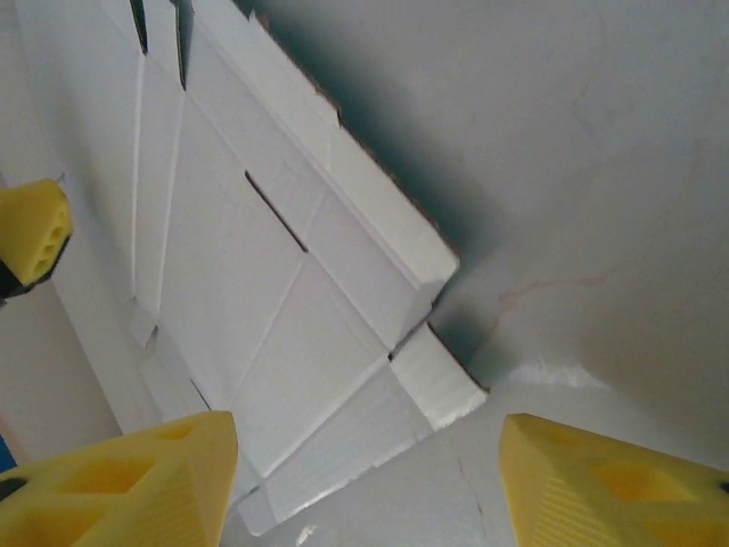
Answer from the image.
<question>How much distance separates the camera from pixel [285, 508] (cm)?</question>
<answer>~26.4 cm</answer>
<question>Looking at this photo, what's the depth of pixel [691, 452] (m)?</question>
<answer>~0.087 m</answer>
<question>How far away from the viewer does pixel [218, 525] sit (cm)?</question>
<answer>~8.5 cm</answer>
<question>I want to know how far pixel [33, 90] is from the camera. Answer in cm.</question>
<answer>~33.7 cm</answer>
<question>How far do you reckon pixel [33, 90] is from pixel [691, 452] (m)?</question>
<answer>~0.438 m</answer>
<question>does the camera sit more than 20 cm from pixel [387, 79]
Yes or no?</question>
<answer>no</answer>
